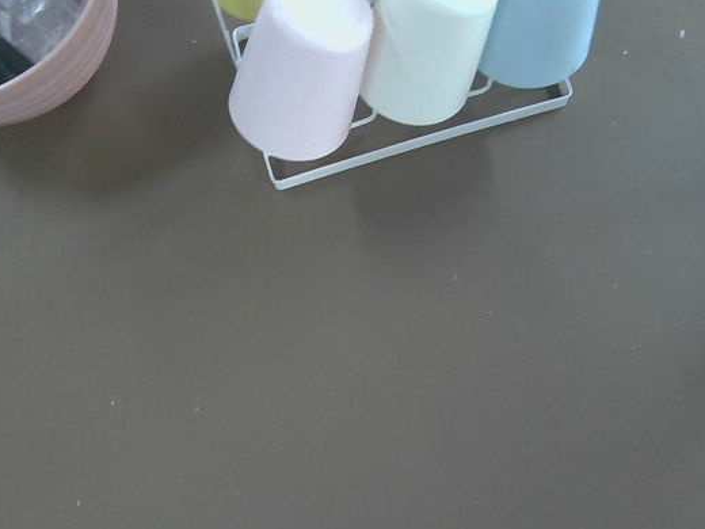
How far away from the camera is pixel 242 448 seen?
1.371 ft

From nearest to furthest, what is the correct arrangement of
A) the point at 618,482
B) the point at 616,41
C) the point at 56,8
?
the point at 618,482
the point at 56,8
the point at 616,41

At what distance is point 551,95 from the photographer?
1.546 feet

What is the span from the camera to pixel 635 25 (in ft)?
1.59

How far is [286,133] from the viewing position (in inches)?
13.86

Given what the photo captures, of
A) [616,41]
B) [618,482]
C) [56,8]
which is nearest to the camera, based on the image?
[618,482]

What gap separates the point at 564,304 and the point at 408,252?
11.2cm

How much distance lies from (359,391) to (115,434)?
16.6 cm

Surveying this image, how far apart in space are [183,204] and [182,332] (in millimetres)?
95

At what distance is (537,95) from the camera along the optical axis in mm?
472

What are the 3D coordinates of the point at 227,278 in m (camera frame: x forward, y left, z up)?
(0.446, 0.089, -0.010)

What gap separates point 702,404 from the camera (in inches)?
16.29

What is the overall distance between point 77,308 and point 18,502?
132mm

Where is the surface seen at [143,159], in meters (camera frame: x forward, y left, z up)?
(0.471, 0.157, 0.079)

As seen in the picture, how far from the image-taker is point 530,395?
0.42 meters

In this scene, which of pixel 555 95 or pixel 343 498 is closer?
pixel 343 498

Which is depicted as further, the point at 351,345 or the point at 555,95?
the point at 555,95

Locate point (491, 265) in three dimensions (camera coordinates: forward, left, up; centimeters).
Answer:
(44.2, -9.7, 0.0)

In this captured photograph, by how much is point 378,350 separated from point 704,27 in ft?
1.15

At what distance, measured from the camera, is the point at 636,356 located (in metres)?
0.42

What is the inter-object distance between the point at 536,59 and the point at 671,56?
18.0 cm

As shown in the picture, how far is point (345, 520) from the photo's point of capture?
405 millimetres

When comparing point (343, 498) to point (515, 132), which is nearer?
point (343, 498)
